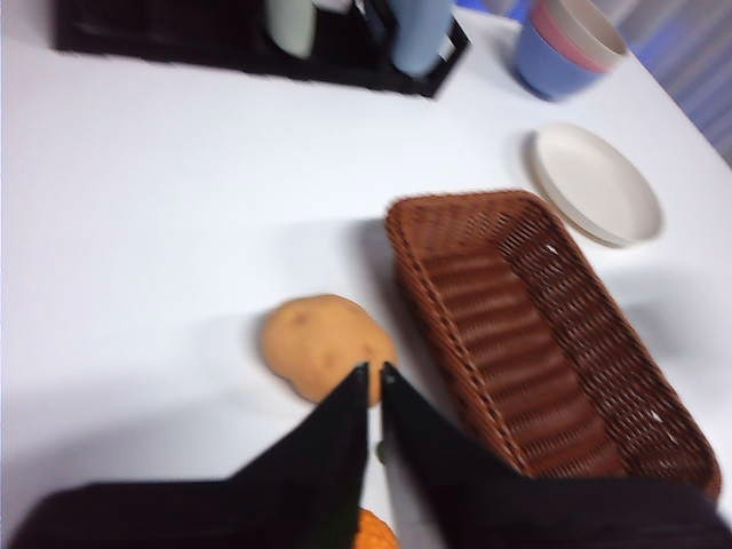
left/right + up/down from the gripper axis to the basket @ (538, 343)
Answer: 14.4 cm to the right / 14.5 cm down.
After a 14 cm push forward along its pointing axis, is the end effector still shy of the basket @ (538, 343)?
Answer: Yep.
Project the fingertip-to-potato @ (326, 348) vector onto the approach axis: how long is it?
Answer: 16.7 cm.
